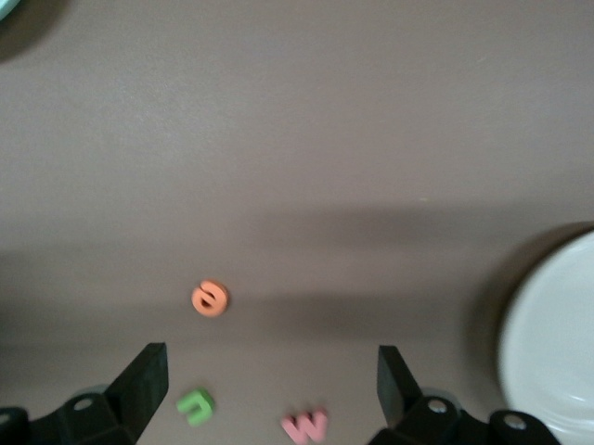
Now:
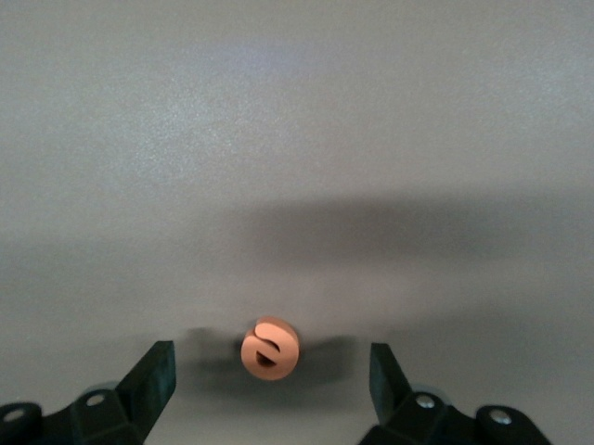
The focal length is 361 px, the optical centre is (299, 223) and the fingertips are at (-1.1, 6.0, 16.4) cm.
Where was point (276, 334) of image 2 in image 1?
[213, 289]
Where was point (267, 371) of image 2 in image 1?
[207, 310]
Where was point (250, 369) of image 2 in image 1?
[196, 307]
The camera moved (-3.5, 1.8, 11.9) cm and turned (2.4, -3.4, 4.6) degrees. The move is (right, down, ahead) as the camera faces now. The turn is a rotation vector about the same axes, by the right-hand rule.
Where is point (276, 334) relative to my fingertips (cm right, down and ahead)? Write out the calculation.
In image 1: (213, 289)
Lens distortion: small
With the camera's turn undone = (213, 289) rotated by (-2.4, 3.4, -4.6) degrees = (241, 310)
Shift in x = 241 - 276 = -35 px
Pixels from centre = 241 - 299 = -58 px
Depth = (focal length · move right - pixels from centre · move ahead) / shift = (361 · (-3.5) - (-58) · 11.9) / (-35) = (-1263.5 - (-690.2)) / (-35) = -573.3 / (-35) = 16.4 cm
Right of the camera = (x - centre x) · depth / focal length = (276 - 299) · 16.4 / 361 = -1.0 cm
Down from the camera = (y - centre y) · depth / focal length = (334 - 223) · 16.4 / 361 = 5.0 cm
Offset = (right, down, depth) - fingertips = (-1.0, 5.0, 16.4) - (-1.1, 6.0, 16.4) = (0.1, -1.0, 0.0) cm
Between the fingers? yes
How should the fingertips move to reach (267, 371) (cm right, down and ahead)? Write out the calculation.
In image 1: (207, 310)
Lens distortion: small
With the camera's turn undone = (207, 310) rotated by (-2.4, 3.4, -4.6) degrees = (236, 331)
Shift in y = 331 - 371 = -40 px
Pixels from centre = 331 - 223 = 108 px
Depth = (focal length · move down - pixels from centre · move ahead) / shift = (361 · 1.8 - 108 · 11.9) / (-40) = (649.8 - 1285.2) / (-40) = -635.4 / (-40) = 15.9 cm
Right of the camera = (x - centre x) · depth / focal length = (267 - 299) · 15.9 / 361 = -1.4 cm
Down from the camera = (y - centre y) · depth / focal length = (371 - 223) · 15.9 / 361 = 6.5 cm
Offset = (right, down, depth) - fingertips = (-1.4, 6.5, 15.9) - (-1.1, 6.0, 16.4) = (-0.3, 0.5, -0.5) cm
Between the fingers? yes
